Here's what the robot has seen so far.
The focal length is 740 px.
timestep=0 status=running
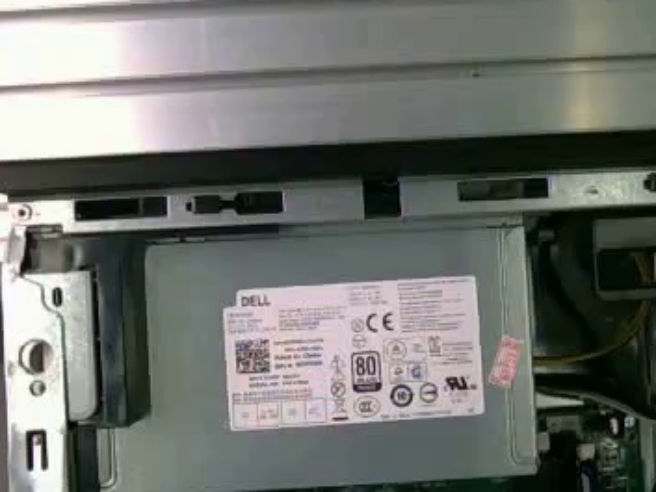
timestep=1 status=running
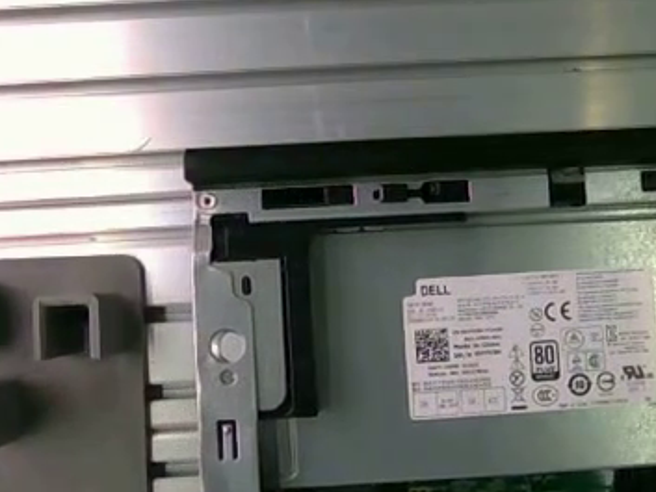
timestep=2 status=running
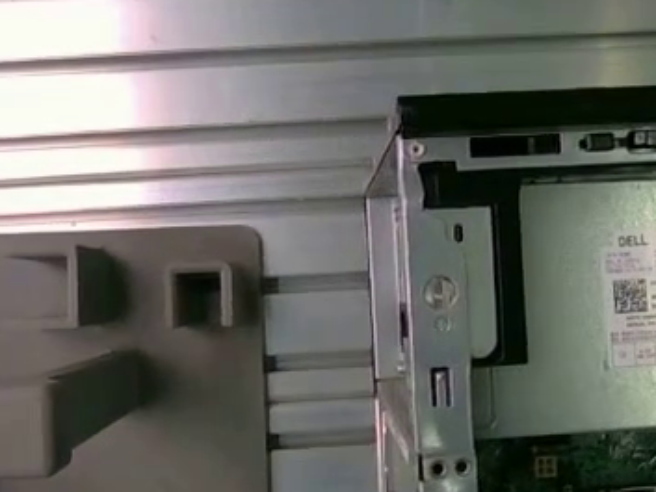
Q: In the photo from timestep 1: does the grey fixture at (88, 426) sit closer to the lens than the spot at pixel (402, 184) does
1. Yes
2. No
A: 2. No
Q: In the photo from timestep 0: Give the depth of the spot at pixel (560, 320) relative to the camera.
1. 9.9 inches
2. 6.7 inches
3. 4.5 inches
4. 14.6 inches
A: 4. 14.6 inches
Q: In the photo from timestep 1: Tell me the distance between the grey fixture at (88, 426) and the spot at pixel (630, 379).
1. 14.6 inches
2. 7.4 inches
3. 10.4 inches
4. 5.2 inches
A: 3. 10.4 inches
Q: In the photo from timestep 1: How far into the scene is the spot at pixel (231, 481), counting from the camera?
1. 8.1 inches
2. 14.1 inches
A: 1. 8.1 inches
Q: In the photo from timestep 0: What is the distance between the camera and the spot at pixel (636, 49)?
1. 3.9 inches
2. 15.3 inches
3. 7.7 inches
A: 2. 15.3 inches
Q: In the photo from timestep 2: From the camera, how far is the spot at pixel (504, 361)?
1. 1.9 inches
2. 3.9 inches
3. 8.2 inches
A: 3. 8.2 inches
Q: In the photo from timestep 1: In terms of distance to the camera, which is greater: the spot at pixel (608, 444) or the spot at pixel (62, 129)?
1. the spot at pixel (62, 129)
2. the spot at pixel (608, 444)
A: 1. the spot at pixel (62, 129)
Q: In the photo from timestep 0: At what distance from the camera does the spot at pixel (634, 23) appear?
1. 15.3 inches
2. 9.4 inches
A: 1. 15.3 inches
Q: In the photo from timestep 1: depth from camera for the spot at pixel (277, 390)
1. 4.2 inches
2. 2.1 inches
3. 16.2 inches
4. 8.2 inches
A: 4. 8.2 inches
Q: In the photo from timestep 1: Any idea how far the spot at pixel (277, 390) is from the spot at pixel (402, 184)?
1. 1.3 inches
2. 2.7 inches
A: 2. 2.7 inches
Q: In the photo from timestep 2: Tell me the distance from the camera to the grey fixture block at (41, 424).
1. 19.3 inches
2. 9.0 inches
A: 2. 9.0 inches
